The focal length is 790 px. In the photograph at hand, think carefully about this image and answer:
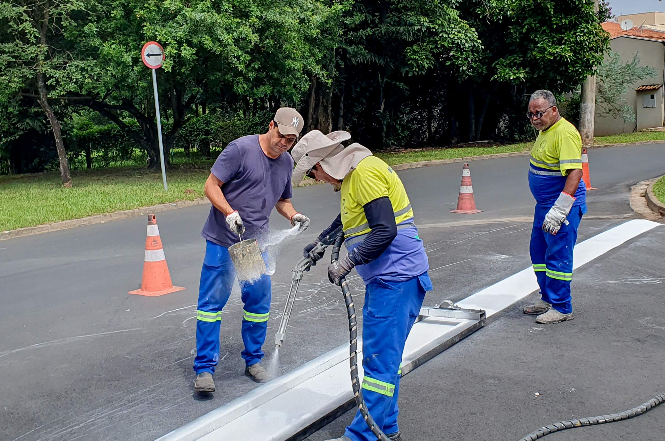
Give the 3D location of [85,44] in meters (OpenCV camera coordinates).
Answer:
(-5.71, -4.06, 18.38)

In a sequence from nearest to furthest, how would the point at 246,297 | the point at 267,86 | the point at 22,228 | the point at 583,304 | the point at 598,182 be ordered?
the point at 246,297
the point at 583,304
the point at 22,228
the point at 598,182
the point at 267,86

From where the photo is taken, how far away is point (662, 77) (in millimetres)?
38839

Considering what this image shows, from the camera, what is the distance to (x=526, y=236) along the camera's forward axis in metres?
10.4

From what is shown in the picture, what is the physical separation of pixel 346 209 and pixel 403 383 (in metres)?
1.55

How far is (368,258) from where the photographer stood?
12.8 feet

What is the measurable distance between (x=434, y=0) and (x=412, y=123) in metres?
9.15

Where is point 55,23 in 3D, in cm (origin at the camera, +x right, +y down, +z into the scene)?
(-655, -464, 1878)

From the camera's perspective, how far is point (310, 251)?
4.66m

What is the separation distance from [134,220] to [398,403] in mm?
9445

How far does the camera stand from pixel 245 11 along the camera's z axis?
61.9 ft

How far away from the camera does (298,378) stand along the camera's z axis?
202 inches

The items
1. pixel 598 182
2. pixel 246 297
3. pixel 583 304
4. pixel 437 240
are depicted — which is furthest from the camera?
pixel 598 182

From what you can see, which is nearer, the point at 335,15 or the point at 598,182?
the point at 598,182

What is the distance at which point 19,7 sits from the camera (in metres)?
17.4

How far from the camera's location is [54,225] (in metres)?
12.6

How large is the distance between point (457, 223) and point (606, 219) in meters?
2.24

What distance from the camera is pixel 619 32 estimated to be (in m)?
42.2

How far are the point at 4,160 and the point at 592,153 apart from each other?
67.7 feet

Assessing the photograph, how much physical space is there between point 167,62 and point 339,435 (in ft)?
45.3

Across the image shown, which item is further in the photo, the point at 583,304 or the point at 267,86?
the point at 267,86

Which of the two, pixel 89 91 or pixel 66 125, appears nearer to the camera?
pixel 89 91

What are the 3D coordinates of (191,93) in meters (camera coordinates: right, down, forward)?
(-4.03, -3.64, 22.73)
